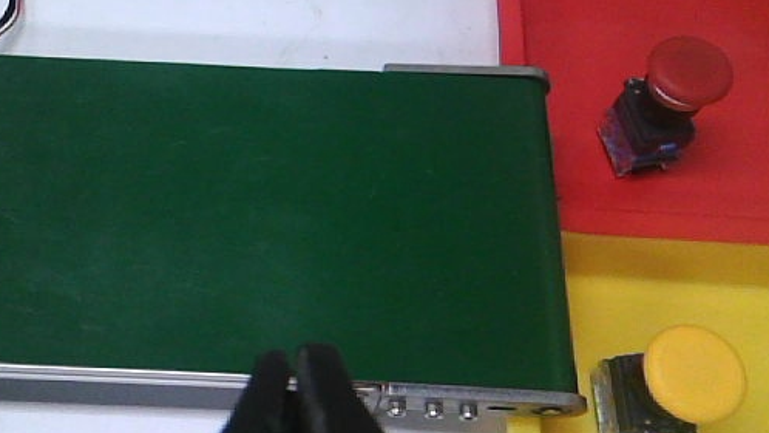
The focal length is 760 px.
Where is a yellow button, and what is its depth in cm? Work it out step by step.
Pixel: (694, 373)
Endpoints: (662, 406), (726, 342)
Apparent size = √((726 − 662)² + (406 − 342)²) = 91 px
Actual size ≈ 3.7 cm
Distance = focal length × actual size / apparent size = 760 × 3.7 / 91 = 30.9 cm
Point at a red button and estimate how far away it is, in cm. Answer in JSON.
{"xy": [691, 73], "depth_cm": 35.6}
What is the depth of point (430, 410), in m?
0.306
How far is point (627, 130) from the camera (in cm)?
39.7
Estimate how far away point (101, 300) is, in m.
0.314
